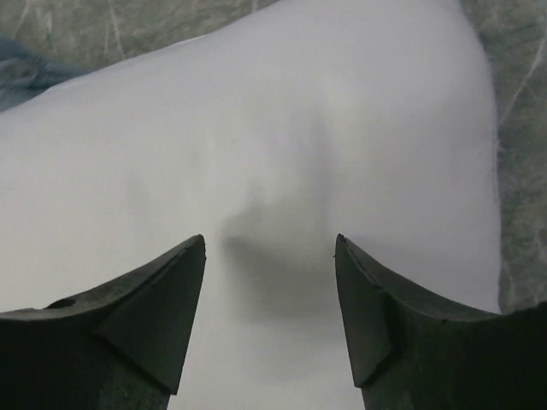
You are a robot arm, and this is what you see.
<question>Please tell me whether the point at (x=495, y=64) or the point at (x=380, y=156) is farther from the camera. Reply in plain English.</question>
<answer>The point at (x=495, y=64) is deeper.</answer>
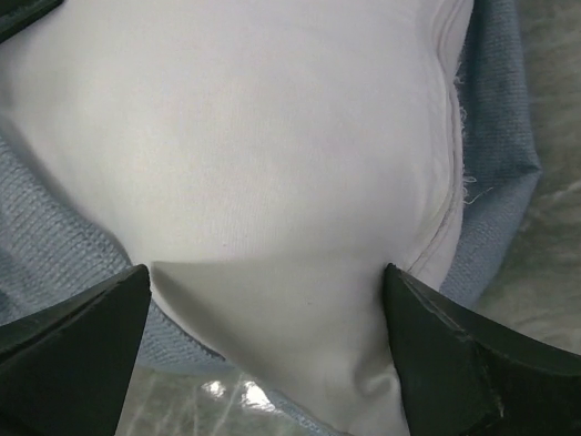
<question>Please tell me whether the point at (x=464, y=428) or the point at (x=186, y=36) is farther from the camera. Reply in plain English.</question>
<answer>The point at (x=186, y=36) is deeper.</answer>
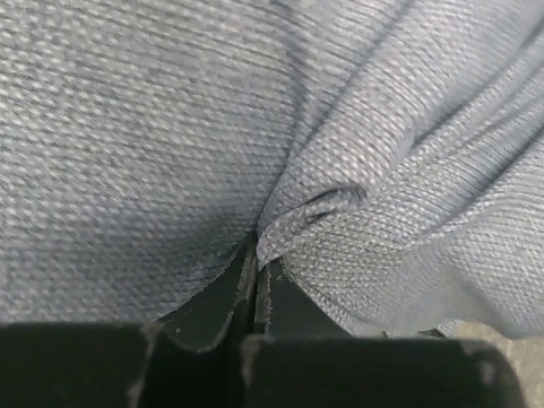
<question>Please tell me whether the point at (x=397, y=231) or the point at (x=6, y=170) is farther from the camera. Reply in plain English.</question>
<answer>The point at (x=397, y=231) is deeper.</answer>
